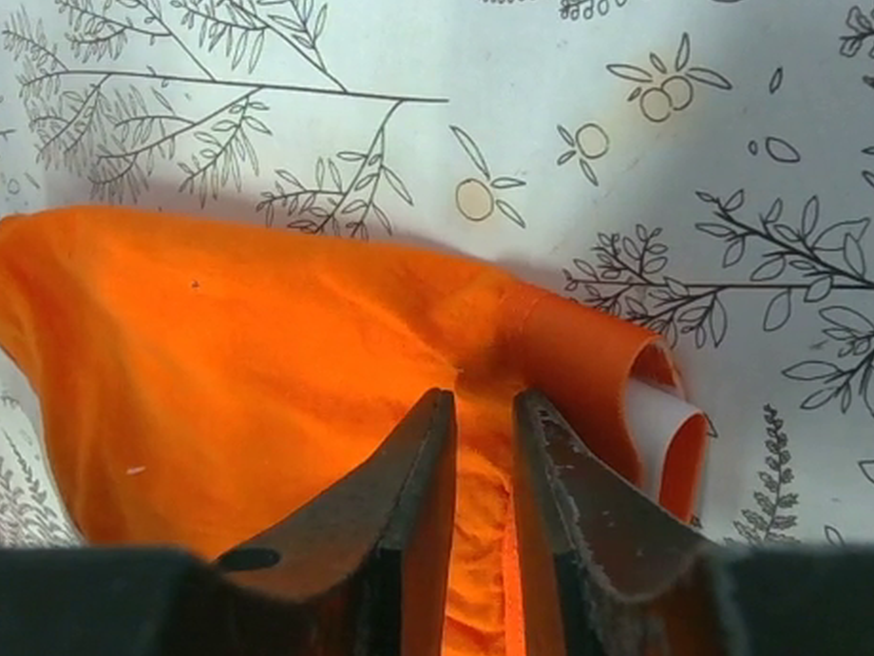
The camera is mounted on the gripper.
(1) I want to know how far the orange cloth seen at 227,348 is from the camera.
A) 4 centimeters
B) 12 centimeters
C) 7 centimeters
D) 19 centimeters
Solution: D
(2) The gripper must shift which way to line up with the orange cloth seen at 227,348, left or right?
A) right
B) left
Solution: B
